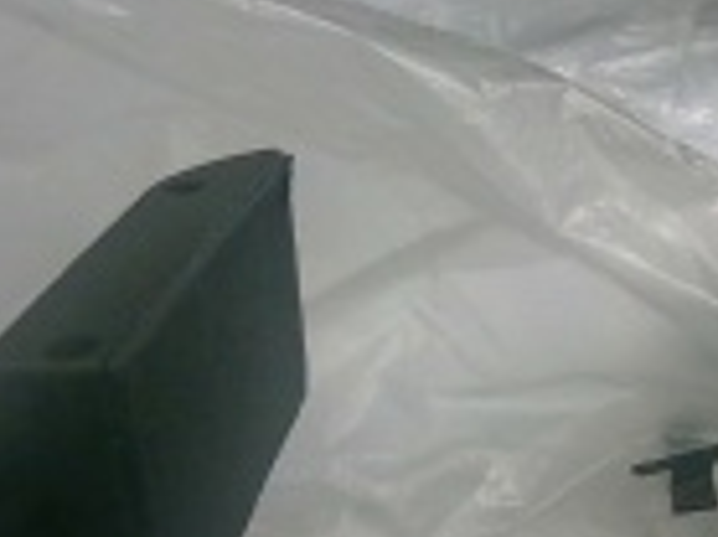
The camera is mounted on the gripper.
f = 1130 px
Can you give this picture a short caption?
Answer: Dark gripper over crumpled plastic
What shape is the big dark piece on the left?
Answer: Blocky, with flat faces and angled edges
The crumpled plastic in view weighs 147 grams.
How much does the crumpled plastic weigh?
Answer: 147 grams
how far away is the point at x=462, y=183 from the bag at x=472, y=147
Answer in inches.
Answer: 0.3 in
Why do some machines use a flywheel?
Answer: A flywheel stores rotational energy and helps keep the machine's speed steady.
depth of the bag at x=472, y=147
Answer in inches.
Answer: 4.5 in
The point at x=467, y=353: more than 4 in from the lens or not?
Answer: Yes
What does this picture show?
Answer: A dark, blocky piece, likely part of a gripper, sits in front of a crumpled, pale, shiny plastic sheet or bag, with a small dark piece at the right edge.
